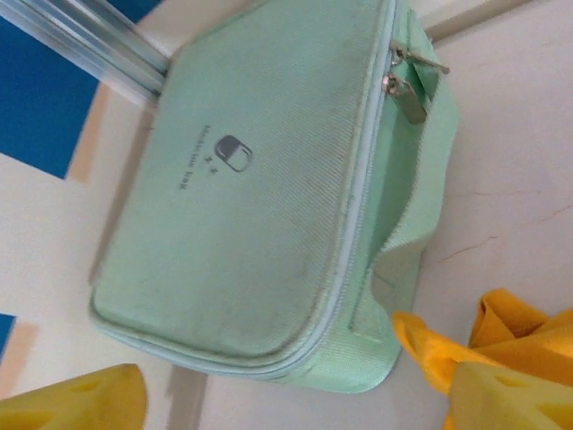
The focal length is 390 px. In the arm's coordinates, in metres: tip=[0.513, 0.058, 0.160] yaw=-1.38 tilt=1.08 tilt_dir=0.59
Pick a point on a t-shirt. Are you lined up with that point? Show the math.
T-shirt: pixel (435, 348)
Where the gripper would land if lowered straight down: (392, 402)
Gap right in the image ≈ 0.010 m
Gap up in the image ≈ 0.020 m
Image right, in the arm's axes = (cos(yaw), sin(yaw)) = (cos(-1.38), sin(-1.38)) = (0.190, -0.982)
Image up, in the arm's axes = (-sin(yaw), cos(yaw)) = (0.982, 0.190)
Move = gap right × image right + gap up × image up = 0.010 × (0.190, -0.982) + 0.020 × (0.982, 0.190) = (0.022, -0.006) m
Target = tip + move = (0.513, 0.058) + (0.022, -0.006) = (0.535, 0.052) m
Length of the move = √(0.022² + (-0.006)²) = 0.023 m
Lined up (within 0.02 m)? 0.023 ≥ 0.02, so no
